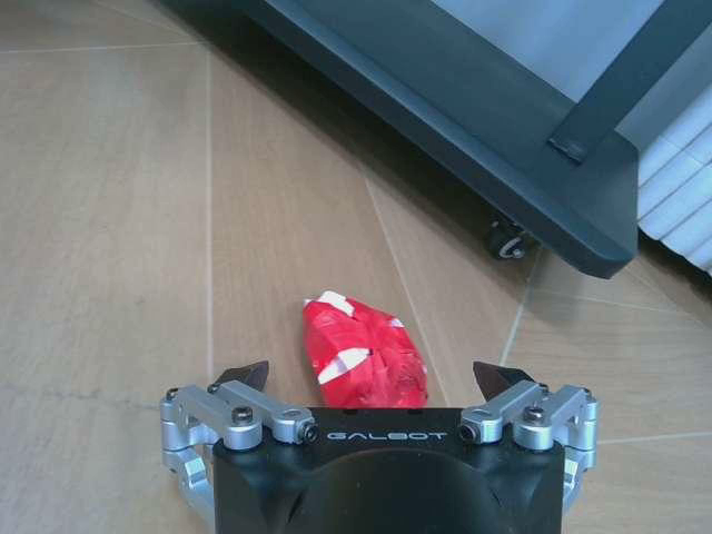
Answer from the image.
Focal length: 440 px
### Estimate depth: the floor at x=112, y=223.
about 24.7 cm

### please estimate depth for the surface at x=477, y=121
about 37.3 cm

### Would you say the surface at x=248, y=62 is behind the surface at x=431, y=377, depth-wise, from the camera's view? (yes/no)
yes

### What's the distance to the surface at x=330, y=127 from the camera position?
about 43.9 cm

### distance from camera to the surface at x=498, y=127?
about 39.0 cm

